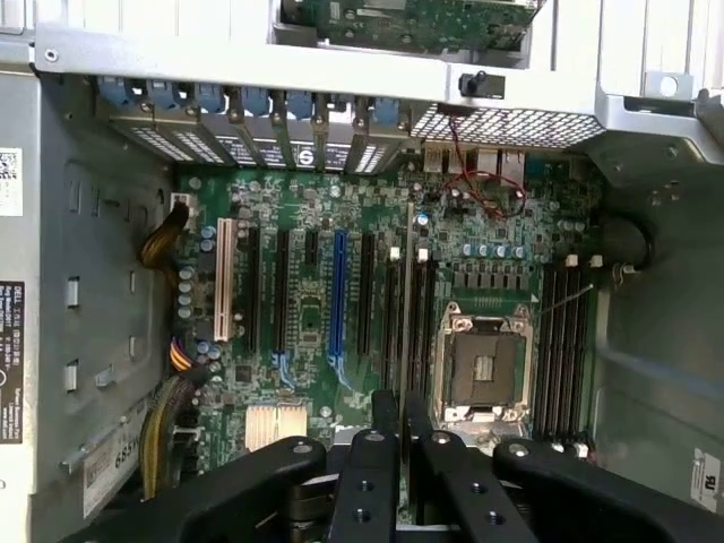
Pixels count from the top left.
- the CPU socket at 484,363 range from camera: 13.6 in
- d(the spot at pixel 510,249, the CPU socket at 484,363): 3.6 in
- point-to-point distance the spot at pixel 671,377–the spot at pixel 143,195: 14.1 in
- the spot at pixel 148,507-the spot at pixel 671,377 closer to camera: The spot at pixel 148,507
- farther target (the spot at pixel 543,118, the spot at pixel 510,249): The spot at pixel 510,249
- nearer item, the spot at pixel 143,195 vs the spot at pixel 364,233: The spot at pixel 143,195
